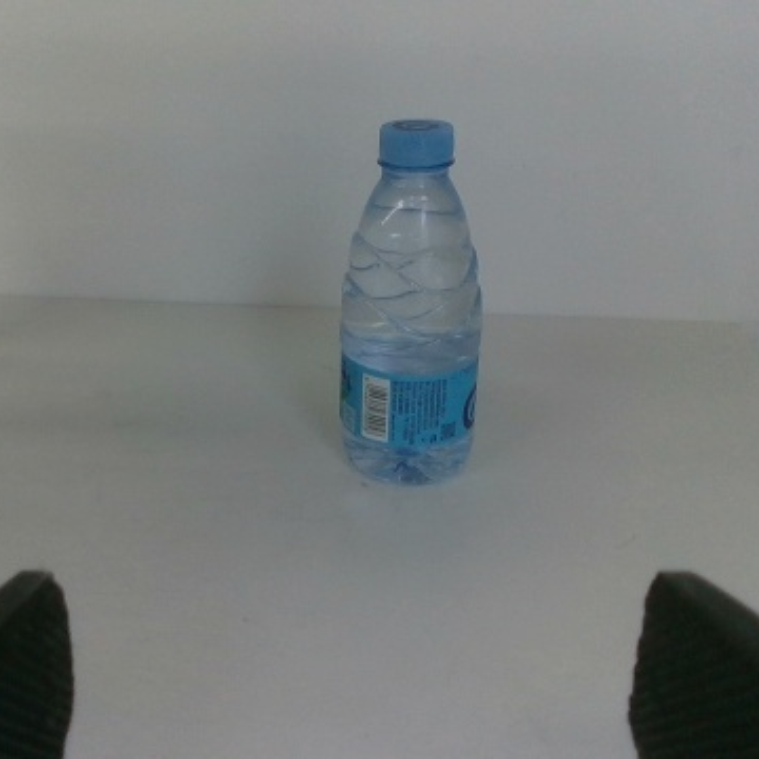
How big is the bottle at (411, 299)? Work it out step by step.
Physical size ≈ 16.4 cm
Endpoints: (411, 121), (411, 483)
Apparent size = 483 − 121 = 362 px
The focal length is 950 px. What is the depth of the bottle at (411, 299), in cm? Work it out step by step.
Distance = focal length × physical size ÷ apparent size = 950 × 16.4 ÷ 362 = 43.0 cm
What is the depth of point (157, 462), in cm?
47.3
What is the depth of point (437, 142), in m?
0.386
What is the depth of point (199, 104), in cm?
60.0
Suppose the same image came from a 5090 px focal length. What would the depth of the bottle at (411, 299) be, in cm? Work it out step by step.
Distance = focal length × physical size ÷ apparent size = 5090 × 16.4 ÷ 362 = 230.6 cm
